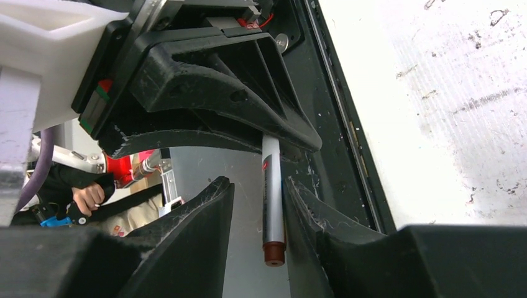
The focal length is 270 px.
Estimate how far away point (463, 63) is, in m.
0.246
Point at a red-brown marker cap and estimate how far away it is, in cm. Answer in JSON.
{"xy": [273, 248], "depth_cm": 11.4}
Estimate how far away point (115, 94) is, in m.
0.103
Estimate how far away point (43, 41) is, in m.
0.080
